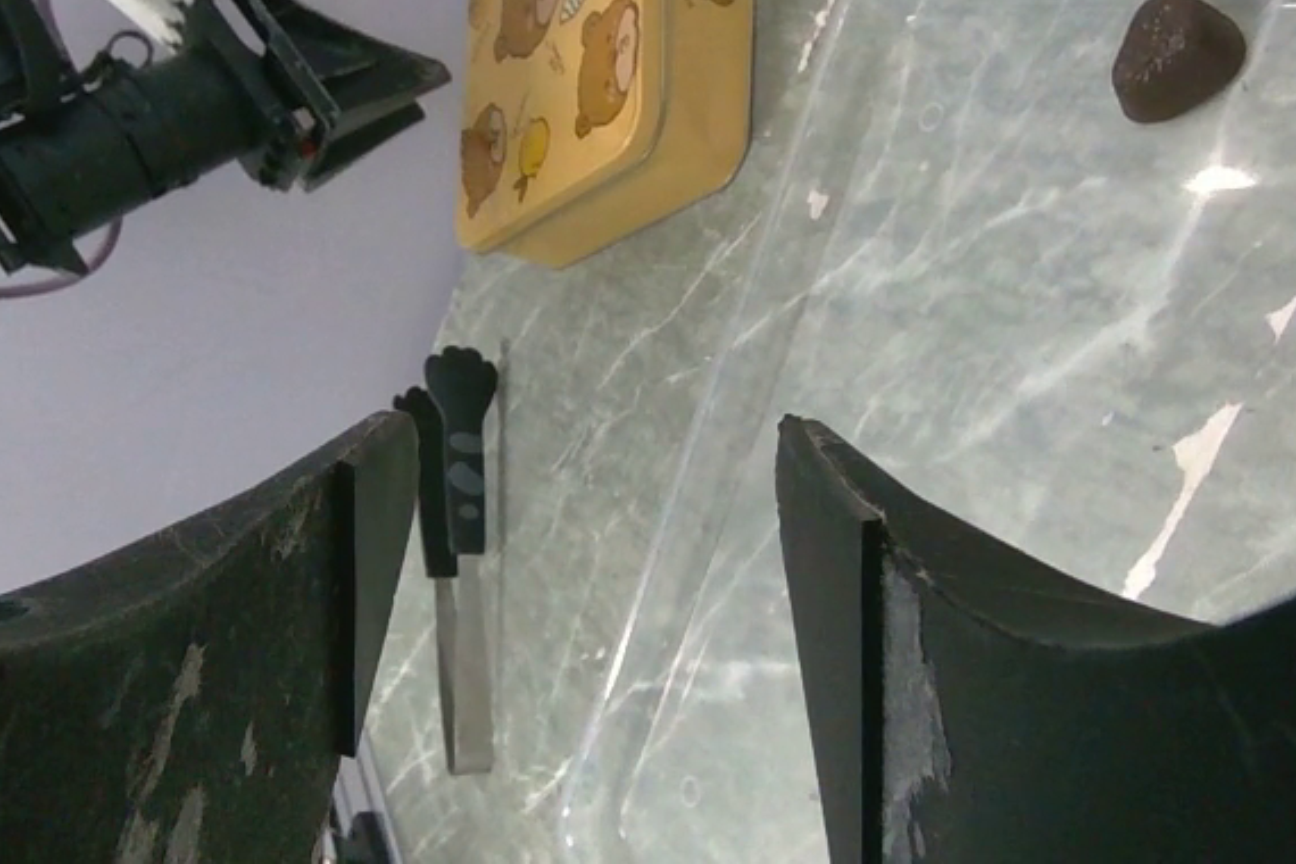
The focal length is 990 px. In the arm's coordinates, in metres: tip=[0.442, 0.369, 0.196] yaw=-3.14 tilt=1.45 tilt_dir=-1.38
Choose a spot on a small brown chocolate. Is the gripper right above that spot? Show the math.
Small brown chocolate: at (1181, 51)
Going straight down, the gripper lands at: (1218, 581)
Offset right in the image ≈ 0.036 m, after correcting for the viewing angle (in raw pixels, the point is left of the landing spot)
Offset up in the image ≈ 0.129 m
Image right, in the arm's axes = (cos(yaw), sin(yaw)) = (cos(-3.14), sin(-3.14)) = (-1.000, -0.002)
Image up, in the arm's axes = (-sin(yaw), cos(yaw)) = (0.002, -1.000)
Move = offset right × image right + offset up × image up = 0.036 × (-1.000, -0.002) + 0.129 × (0.002, -1.000) = (-0.036, -0.129) m
Goal = tip + move = (0.442, 0.369) + (-0.036, -0.129) = (0.406, 0.240) m
Length of the move = √((-0.036)² + (-0.129)²) = 0.134 m
Lined up (within 0.02 m)? 0.134 ≥ 0.02, so no
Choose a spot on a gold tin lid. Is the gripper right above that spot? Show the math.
Gold tin lid: at (565, 89)
Going straight down, the gripper lands at: (1218, 581)
Offset right in the image ≈ -0.200 m
Offset up in the image ≈ 0.253 m
Image right, in the arm's axes = (cos(yaw), sin(yaw)) = (cos(-3.14), sin(-3.14)) = (-1.000, -0.002)
Image up, in the arm's axes = (-sin(yaw), cos(yaw)) = (0.002, -1.000)
Move = offset right × image right + offset up × image up = -0.200 × (-1.000, -0.002) + 0.253 × (0.002, -1.000) = (0.201, -0.253) m
Goal = tip + move = (0.442, 0.369) + (0.201, -0.253) = (0.643, 0.116) m
Length of the move = √(0.201² + (-0.253)²) = 0.323 m
Lined up (within 0.02 m)? 0.323 ≥ 0.02, so no
